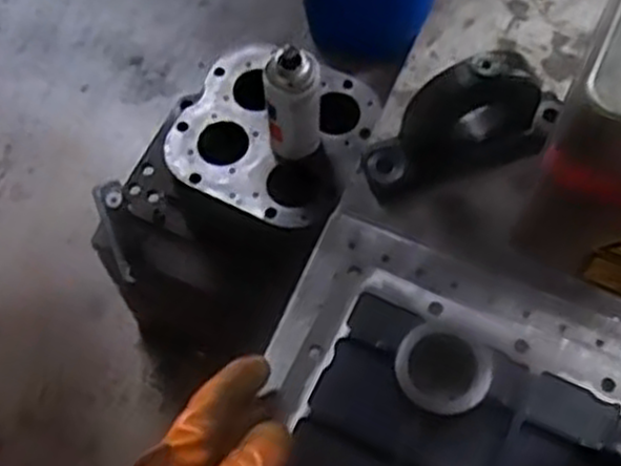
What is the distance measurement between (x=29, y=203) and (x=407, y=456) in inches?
45.01

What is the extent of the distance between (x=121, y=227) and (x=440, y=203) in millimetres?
596

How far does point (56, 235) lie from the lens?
56.51 inches

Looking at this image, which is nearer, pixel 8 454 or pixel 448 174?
pixel 448 174

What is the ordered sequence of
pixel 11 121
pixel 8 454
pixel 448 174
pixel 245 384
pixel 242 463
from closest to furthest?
pixel 242 463 < pixel 245 384 < pixel 448 174 < pixel 8 454 < pixel 11 121

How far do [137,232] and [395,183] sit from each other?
565 millimetres

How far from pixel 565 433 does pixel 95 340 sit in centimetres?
100.7

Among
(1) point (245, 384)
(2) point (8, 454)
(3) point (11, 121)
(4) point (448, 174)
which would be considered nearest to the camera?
(1) point (245, 384)

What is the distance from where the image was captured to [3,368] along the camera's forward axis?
132.0cm

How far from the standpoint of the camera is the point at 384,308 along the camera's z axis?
52.1 centimetres

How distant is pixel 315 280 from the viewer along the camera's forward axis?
21.69 inches

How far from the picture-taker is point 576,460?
1.569 feet

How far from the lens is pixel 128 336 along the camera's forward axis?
1359 millimetres

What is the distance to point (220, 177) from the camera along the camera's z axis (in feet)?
3.162

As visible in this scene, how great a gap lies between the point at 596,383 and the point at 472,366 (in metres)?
0.082

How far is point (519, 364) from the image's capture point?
0.506m

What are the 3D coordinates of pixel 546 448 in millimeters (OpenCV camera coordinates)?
(139, 127, 480)

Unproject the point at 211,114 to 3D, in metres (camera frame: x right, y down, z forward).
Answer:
(-0.119, -0.142, 0.998)

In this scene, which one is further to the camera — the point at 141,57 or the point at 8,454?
the point at 141,57

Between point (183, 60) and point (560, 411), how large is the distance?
1259 mm

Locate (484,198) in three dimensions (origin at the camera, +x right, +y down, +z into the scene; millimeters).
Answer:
(120, -23, 566)

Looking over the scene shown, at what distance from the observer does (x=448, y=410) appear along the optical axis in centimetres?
48.4

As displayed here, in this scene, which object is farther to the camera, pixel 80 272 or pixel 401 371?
pixel 80 272
